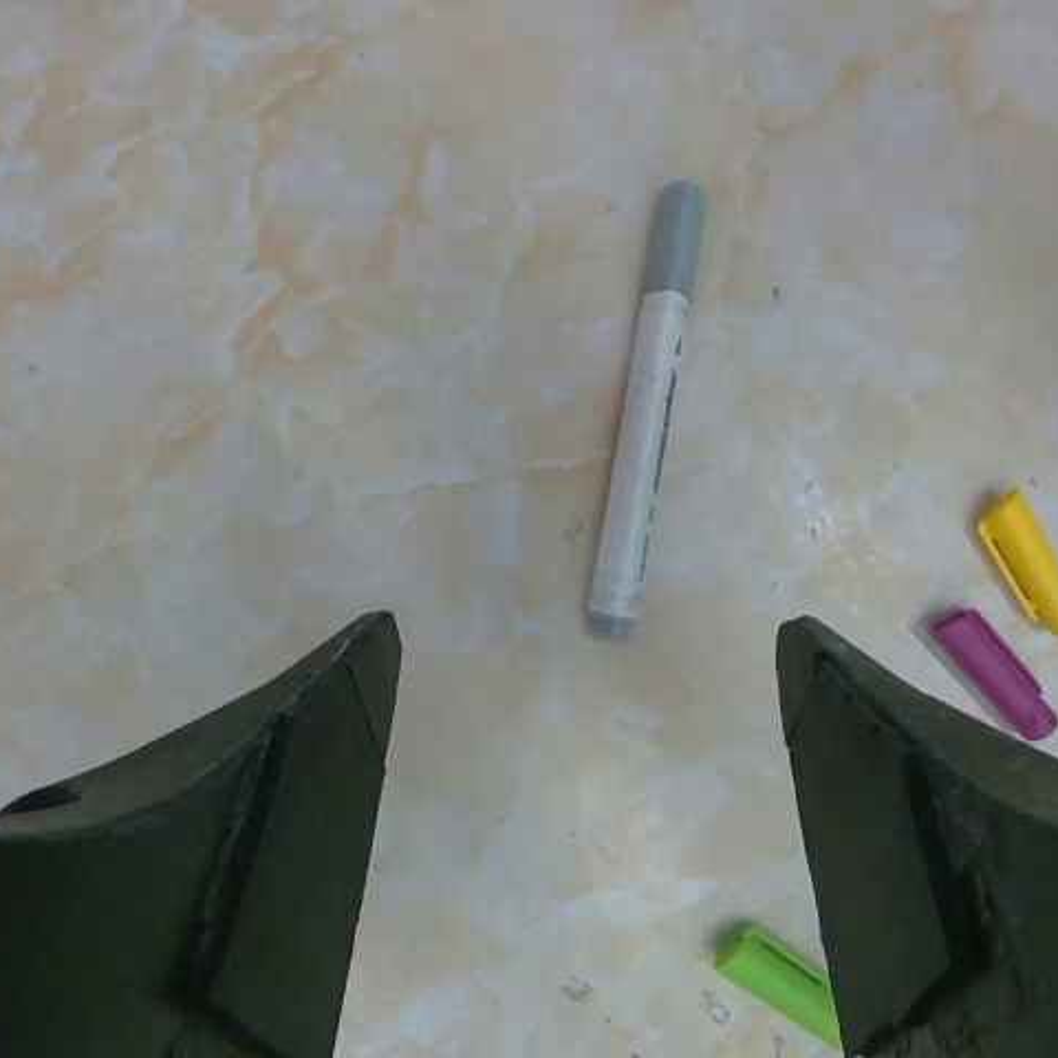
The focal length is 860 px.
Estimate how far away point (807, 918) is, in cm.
23.5
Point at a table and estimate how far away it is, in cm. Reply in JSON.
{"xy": [201, 331], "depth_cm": 22.5}
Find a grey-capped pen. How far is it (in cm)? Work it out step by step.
Position in the image: (642, 441)
Edge pixels: (608, 635), (684, 181)
Apparent size = sqrt((684 - 608)^2 + (635 - 181)^2) = 460 px
Physical size ≈ 12.4 cm
Distance = focal length * physical size / apparent size = 860 * 12.4 / 460 = 23.2 cm
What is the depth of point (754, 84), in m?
0.240
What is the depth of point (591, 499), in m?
0.233
